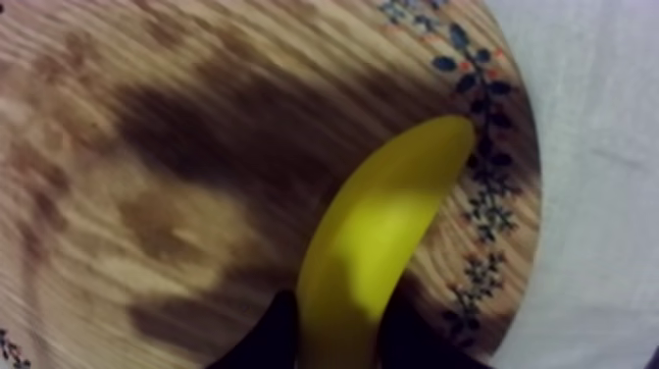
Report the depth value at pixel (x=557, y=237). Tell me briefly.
15.0 centimetres or so.

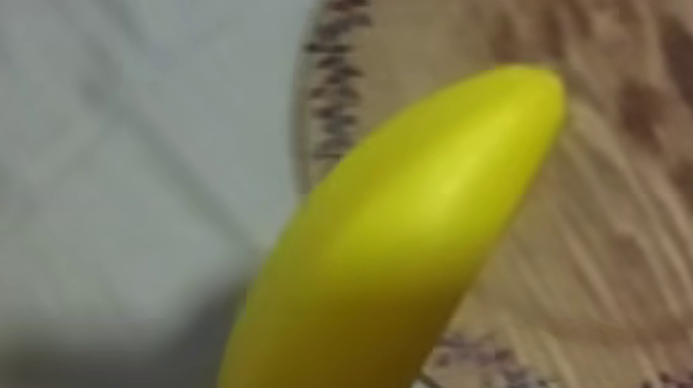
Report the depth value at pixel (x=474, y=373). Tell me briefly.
36.1 centimetres or so.

